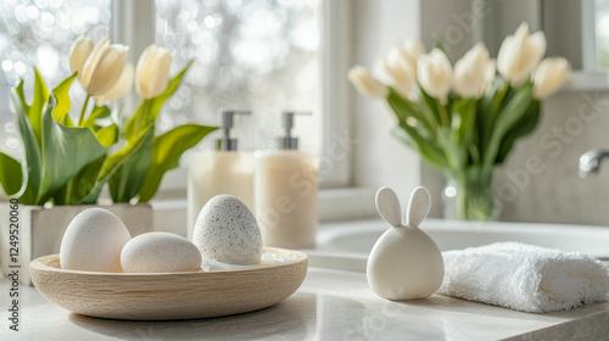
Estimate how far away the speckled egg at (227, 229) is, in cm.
74.8
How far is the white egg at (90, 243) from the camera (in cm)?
72.6
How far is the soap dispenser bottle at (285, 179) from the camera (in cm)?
114.0
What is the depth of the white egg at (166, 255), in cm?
68.8
